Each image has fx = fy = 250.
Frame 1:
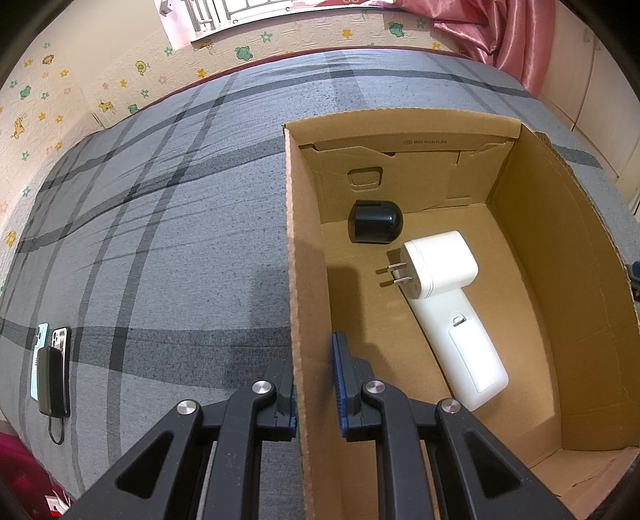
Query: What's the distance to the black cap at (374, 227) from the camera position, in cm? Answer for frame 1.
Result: approx. 20.2 centimeters
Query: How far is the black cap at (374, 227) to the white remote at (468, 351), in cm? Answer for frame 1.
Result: approx. 12.5 centimeters
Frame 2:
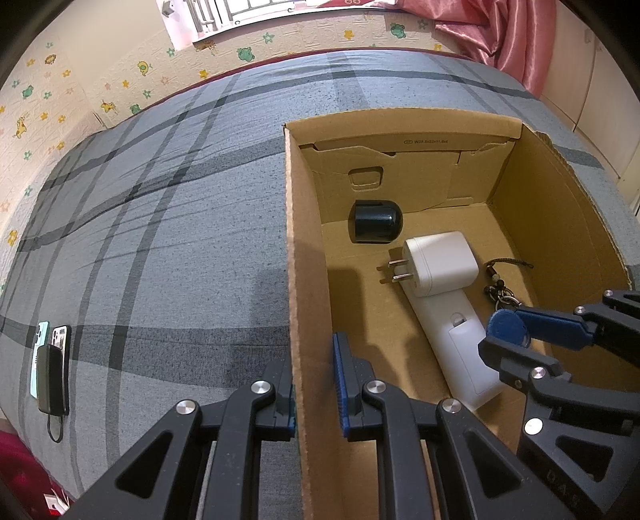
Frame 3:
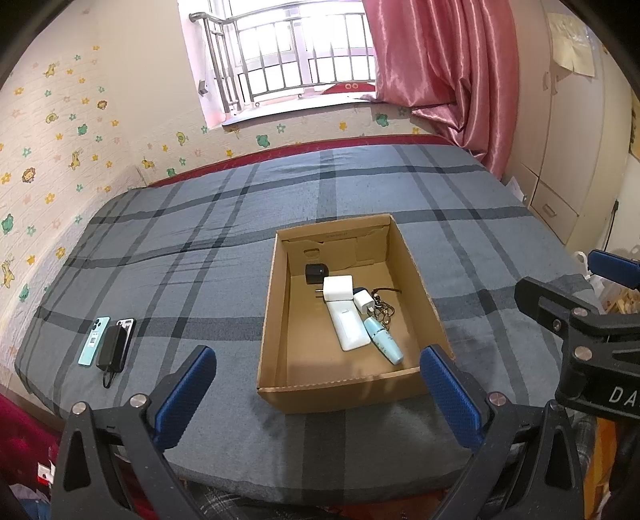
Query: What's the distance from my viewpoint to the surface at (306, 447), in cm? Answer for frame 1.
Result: approx. 6.7 centimeters
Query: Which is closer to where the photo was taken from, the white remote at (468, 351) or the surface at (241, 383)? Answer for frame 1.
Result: the white remote at (468, 351)
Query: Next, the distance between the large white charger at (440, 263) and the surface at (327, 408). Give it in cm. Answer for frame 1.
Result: approx. 12.3 centimeters
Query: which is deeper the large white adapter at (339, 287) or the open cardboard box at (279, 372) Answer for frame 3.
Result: the large white adapter
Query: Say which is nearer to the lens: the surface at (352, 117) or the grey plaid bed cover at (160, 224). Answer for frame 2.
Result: the surface at (352, 117)
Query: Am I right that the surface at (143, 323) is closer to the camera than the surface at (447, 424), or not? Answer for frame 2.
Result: no
